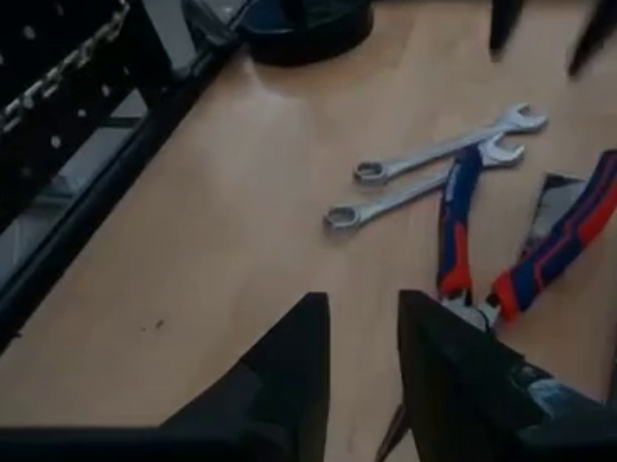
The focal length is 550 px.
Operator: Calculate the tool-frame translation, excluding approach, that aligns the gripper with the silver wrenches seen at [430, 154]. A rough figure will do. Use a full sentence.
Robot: To center the silver wrenches seen at [430, 154] on the tool axis, the gripper moves 3 inches right and 1 inch down.
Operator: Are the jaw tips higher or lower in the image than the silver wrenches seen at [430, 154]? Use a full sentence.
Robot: In the image, the jaw tips appear lower than the silver wrenches seen at [430, 154].
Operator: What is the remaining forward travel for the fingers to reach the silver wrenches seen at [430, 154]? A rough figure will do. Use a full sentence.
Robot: The fingertips would draw level with the silver wrenches seen at [430, 154] after a forward move of 11 inches.
